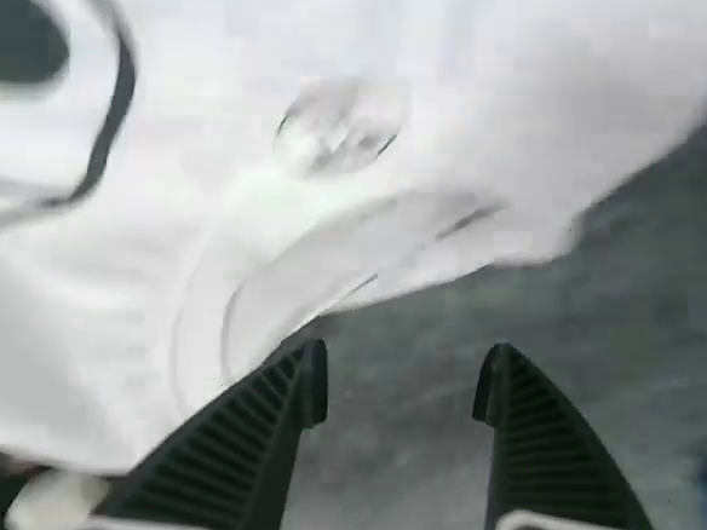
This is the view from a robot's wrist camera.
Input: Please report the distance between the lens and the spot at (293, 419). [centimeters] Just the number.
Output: 11.3
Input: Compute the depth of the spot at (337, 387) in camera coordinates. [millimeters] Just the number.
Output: 204
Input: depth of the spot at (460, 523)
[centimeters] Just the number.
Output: 24.1
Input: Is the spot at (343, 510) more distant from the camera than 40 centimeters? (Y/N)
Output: N
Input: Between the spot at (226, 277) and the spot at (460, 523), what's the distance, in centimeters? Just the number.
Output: 15.2
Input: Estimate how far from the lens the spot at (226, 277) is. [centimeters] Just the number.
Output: 18.2
